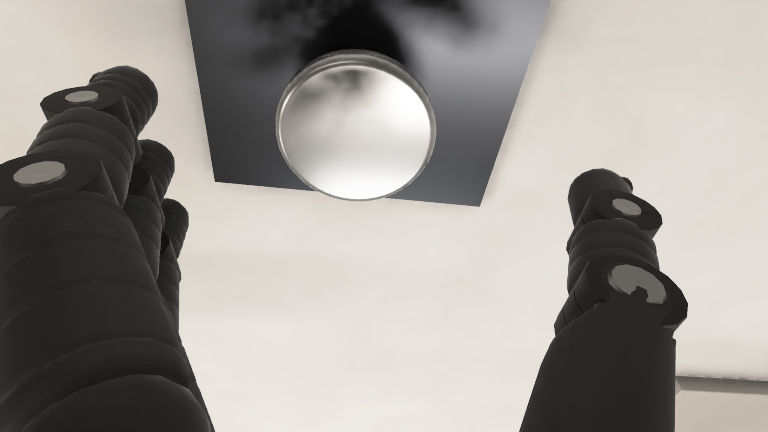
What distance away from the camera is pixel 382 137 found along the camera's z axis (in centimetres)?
18.7

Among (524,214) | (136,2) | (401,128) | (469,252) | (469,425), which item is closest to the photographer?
(401,128)

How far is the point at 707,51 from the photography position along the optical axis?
0.741 feet

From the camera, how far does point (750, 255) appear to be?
32.8 centimetres

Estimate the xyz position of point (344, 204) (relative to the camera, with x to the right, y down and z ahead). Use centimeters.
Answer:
(-2.9, -0.8, 29.0)

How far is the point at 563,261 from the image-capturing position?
1.081 feet

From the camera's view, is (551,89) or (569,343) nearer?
(569,343)

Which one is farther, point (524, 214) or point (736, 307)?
point (736, 307)

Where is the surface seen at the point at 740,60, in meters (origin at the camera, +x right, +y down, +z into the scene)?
(0.204, -0.089, 0.229)

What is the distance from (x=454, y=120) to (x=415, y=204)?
73mm

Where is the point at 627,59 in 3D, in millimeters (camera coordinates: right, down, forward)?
(139, -89, 228)

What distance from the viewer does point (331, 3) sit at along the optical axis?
200mm

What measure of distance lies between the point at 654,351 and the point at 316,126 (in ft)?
0.49

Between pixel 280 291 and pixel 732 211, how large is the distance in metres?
0.36

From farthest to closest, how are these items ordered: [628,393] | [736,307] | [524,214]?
[736,307]
[524,214]
[628,393]

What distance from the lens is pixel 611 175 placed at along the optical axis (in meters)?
0.13

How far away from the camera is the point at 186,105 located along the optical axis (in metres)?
0.24

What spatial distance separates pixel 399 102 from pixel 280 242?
0.18m

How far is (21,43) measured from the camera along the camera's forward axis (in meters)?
0.22

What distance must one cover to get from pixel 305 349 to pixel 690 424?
1.528ft

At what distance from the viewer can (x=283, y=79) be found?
22.3cm

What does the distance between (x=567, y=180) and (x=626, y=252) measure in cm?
19.7

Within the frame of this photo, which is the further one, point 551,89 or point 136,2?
point 551,89
